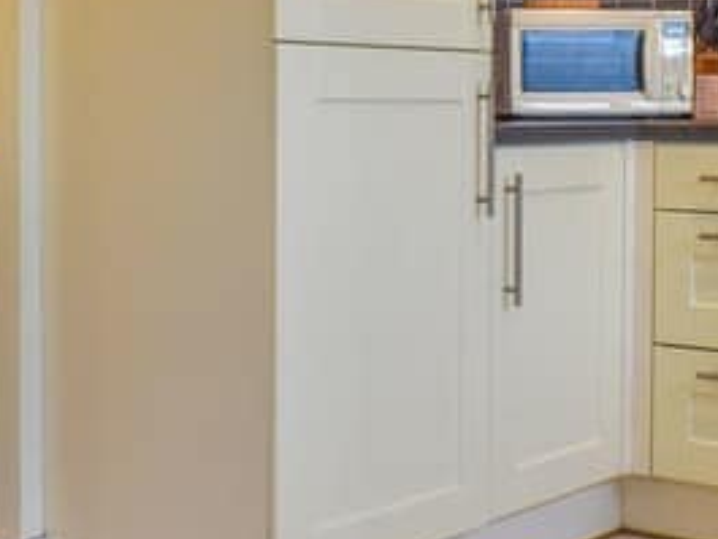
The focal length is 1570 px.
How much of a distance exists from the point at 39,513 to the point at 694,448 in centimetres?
142

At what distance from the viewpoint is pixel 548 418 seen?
335 cm

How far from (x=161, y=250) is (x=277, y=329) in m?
0.30

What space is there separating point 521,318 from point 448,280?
30 centimetres

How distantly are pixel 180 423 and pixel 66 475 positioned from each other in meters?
0.35

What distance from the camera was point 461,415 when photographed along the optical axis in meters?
3.08

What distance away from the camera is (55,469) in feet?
10.1

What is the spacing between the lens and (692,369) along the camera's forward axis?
11.5 ft

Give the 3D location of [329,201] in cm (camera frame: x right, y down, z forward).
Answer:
(-5, -12, 273)

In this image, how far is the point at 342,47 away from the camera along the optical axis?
2719mm

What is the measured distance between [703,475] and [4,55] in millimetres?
1744

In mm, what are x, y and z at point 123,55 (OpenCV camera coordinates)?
(-429, -389, 2847)

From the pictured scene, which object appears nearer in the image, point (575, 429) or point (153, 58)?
point (153, 58)

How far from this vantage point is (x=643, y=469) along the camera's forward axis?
3.58 metres

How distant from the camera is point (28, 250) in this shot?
9.92 feet

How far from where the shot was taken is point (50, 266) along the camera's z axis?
9.93ft

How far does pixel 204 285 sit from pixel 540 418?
2.99 feet

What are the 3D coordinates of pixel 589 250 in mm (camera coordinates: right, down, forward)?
(504, -42, 3436)

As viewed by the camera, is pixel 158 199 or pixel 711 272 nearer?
pixel 158 199

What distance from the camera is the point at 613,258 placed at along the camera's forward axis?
3.51m
